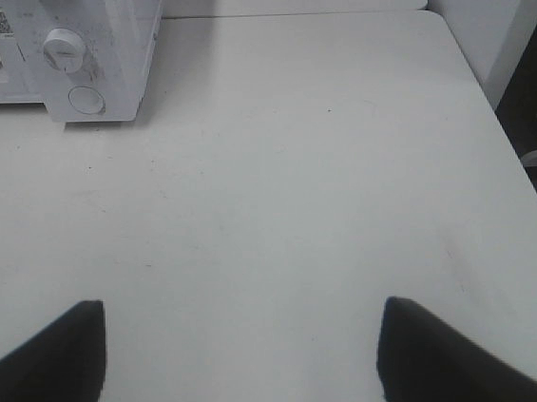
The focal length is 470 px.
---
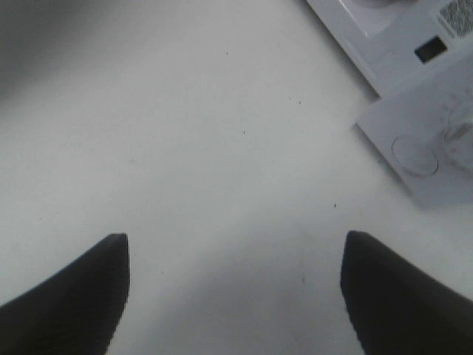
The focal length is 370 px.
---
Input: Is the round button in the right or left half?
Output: right
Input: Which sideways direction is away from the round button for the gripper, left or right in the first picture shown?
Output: right
